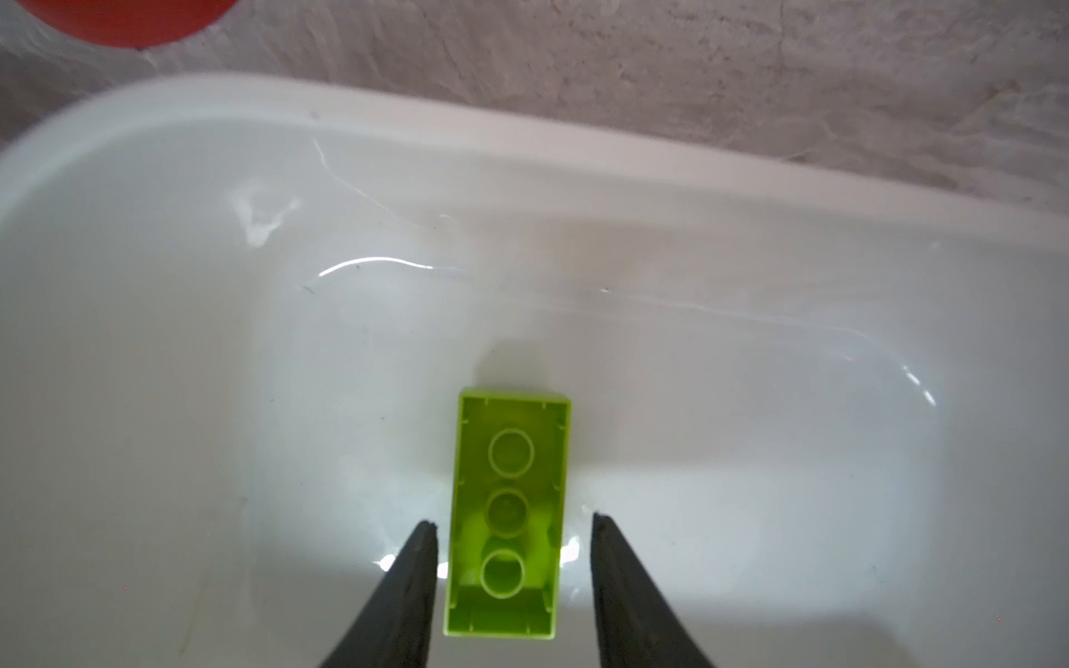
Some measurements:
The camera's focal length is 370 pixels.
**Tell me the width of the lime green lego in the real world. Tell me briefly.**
About 3.0 centimetres across.

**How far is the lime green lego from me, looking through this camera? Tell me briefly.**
About 10.4 centimetres from the camera.

